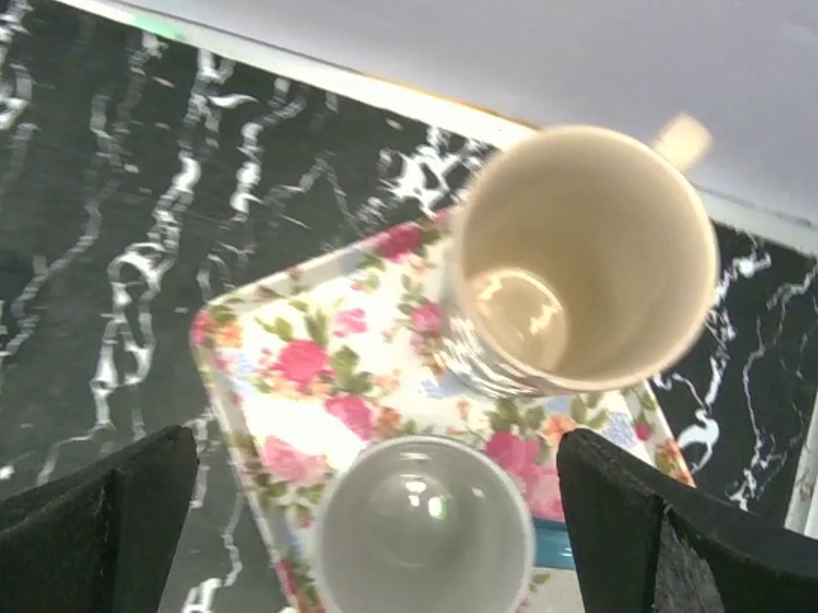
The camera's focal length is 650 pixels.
[request] Suppose the floral tray at (272,374) moved straight down the image without any sideways drift. Would it end up in the right half of the frame?
[reply] no
[request] Which way should the gripper drift, right or left, to bump into the floral tray at (272,374)?
[reply] left
